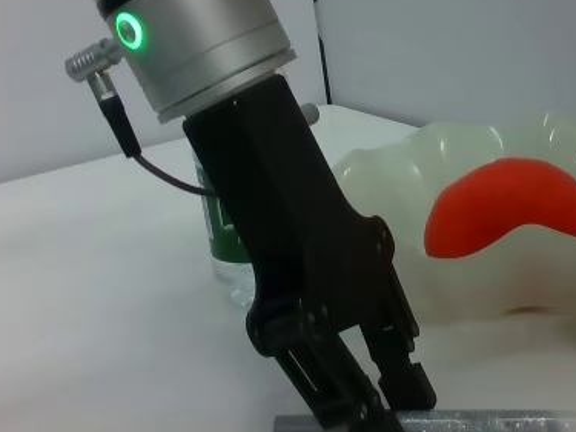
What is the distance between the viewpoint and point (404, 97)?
2.764ft

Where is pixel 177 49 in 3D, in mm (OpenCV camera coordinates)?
(-36, -55, 310)

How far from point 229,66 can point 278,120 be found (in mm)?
25

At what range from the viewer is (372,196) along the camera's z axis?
1.831 ft

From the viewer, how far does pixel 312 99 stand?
3.160 ft

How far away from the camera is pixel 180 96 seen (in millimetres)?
315

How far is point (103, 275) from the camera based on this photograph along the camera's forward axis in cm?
60.3

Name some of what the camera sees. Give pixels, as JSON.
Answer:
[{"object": "pale fruit plate", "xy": [536, 222]}]

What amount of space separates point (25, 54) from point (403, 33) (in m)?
0.332

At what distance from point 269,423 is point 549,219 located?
0.554ft

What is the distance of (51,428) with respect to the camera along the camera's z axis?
1.428 feet

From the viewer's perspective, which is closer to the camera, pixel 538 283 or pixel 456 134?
pixel 538 283

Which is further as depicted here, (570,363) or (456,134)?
(456,134)

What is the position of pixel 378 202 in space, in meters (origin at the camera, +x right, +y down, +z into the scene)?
(0.055, -0.008, 0.559)

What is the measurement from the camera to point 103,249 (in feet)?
2.133

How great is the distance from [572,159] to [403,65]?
28.6cm

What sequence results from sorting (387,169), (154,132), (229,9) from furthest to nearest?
(154,132) → (387,169) → (229,9)

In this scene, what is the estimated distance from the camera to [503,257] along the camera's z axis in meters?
0.415
